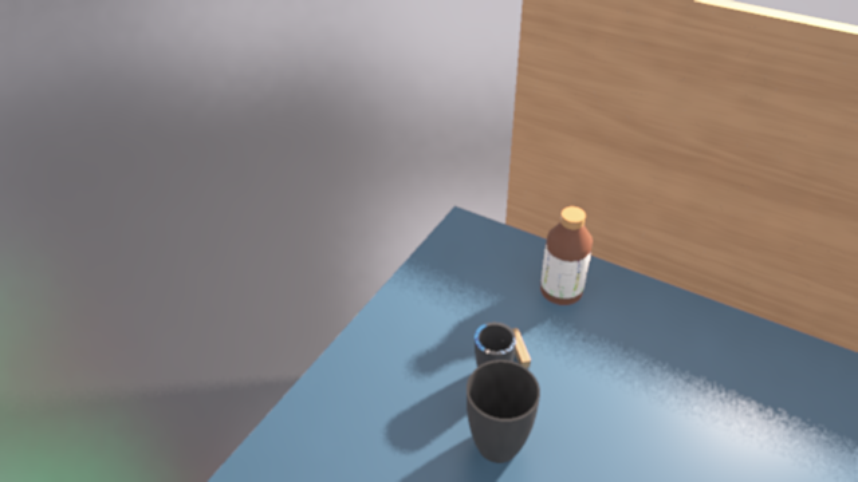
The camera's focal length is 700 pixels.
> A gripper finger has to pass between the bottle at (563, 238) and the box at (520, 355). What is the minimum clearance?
7.9 cm
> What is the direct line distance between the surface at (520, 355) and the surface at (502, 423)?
18.6 cm
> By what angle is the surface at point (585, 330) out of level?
0 deg
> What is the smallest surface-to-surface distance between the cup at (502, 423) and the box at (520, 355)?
8.3 cm
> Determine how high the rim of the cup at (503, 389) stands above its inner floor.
10.5 cm
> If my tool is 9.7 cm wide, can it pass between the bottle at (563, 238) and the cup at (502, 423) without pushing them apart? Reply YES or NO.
YES
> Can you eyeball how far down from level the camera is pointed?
42 deg
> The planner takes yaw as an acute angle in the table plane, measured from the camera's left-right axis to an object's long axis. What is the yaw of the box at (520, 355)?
77 deg
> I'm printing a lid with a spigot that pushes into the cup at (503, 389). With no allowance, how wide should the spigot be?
7.4 cm
